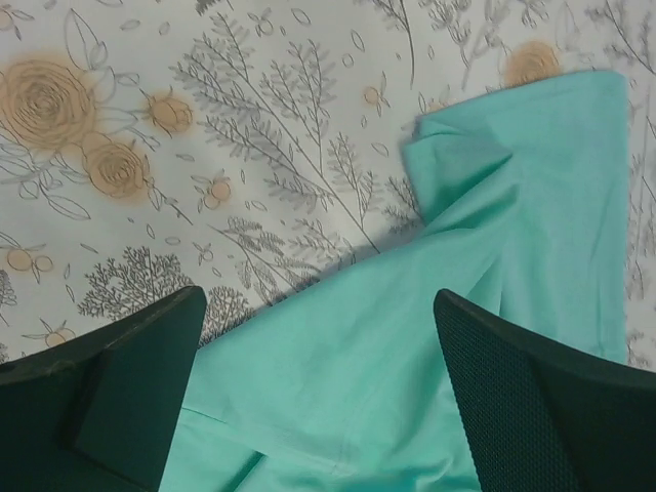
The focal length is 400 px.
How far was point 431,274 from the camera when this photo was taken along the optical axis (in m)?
0.231

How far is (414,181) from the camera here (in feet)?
0.783

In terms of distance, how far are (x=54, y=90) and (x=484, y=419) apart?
0.727 ft

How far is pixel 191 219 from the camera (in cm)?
21.5

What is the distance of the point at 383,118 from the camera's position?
22.5 centimetres

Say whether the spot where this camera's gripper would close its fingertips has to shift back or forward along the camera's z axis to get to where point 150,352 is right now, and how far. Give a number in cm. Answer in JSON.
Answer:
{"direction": "back", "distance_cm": 4.4}

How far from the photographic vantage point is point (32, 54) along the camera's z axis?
0.596ft

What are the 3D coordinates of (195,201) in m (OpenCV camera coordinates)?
(-0.066, -0.026, 0.214)

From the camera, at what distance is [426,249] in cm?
22.4

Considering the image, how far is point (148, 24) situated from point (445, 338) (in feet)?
0.632

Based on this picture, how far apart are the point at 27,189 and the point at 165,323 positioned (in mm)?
136

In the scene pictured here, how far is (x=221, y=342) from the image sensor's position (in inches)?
8.88

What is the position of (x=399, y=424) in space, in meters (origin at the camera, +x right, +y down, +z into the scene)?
(0.053, 0.117, 0.268)

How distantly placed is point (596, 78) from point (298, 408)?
10.90 inches

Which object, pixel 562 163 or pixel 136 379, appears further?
pixel 562 163

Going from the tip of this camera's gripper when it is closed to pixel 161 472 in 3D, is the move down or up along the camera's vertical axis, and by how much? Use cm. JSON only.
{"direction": "down", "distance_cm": 4.5}

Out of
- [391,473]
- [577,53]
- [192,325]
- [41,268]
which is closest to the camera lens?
[192,325]

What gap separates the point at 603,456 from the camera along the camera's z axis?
0.060 meters

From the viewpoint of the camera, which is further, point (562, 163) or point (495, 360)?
point (562, 163)

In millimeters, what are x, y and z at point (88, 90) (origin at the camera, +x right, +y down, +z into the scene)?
(-111, -76, 190)

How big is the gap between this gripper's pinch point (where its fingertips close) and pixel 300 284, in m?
0.090

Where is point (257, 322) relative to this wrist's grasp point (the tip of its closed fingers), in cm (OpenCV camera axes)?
(-3.4, 2.3, 7.9)

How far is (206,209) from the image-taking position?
216mm

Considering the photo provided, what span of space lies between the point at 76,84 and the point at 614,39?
1.010 feet

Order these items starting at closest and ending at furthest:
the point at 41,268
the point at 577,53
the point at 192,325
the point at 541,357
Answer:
the point at 541,357
the point at 192,325
the point at 41,268
the point at 577,53

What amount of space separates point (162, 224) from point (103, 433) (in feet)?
0.473

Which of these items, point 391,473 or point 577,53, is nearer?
point 577,53
